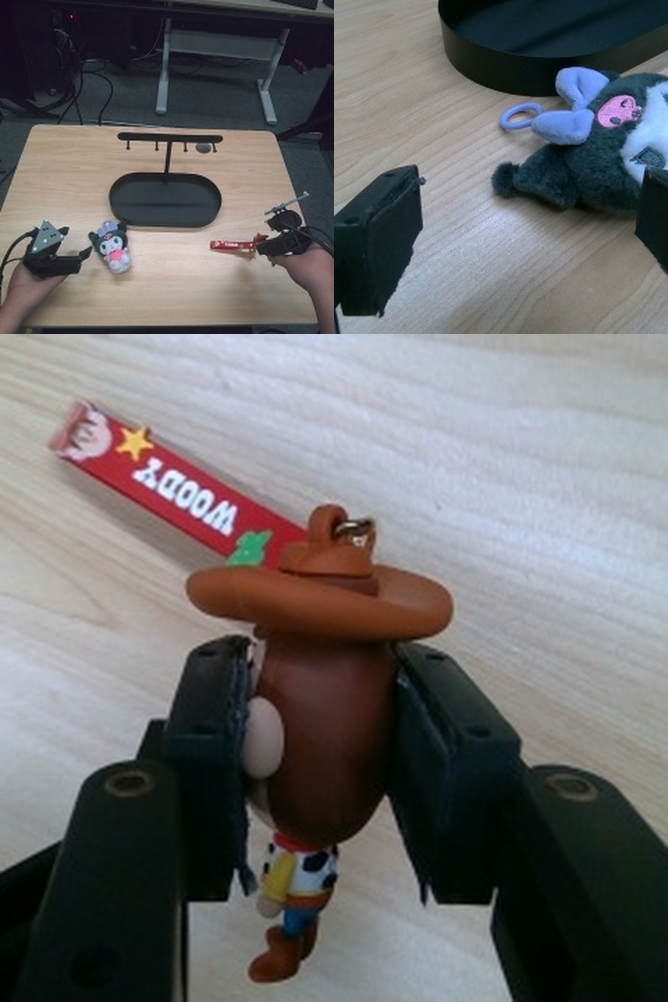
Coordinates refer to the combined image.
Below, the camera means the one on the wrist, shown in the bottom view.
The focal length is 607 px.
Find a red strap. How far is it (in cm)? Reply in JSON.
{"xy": [182, 491], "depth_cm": 17.7}
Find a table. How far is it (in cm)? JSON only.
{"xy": [579, 488], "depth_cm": 17.7}
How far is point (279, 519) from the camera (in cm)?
17.6
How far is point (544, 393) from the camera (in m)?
0.178
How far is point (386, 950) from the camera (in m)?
0.181
